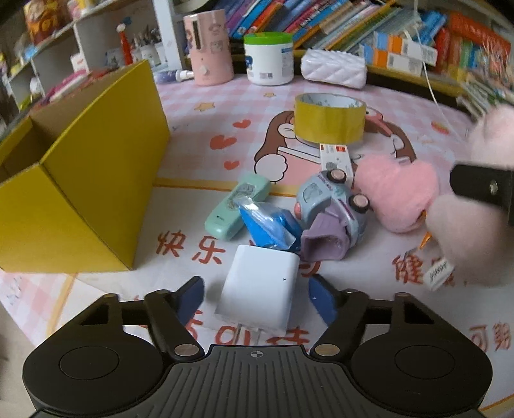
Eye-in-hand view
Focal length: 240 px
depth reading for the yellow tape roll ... 228 mm
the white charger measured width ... 42 mm
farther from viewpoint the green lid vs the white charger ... the green lid
